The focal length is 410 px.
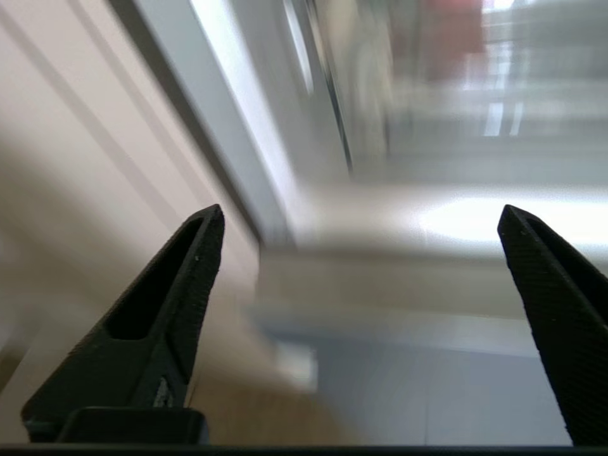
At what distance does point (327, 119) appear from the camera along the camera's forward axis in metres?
0.281

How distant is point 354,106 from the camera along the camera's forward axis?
27.9 centimetres

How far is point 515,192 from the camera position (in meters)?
0.273

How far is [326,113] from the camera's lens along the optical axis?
278 millimetres

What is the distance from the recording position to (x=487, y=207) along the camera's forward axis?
28.9 centimetres

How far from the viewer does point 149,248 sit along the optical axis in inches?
20.17
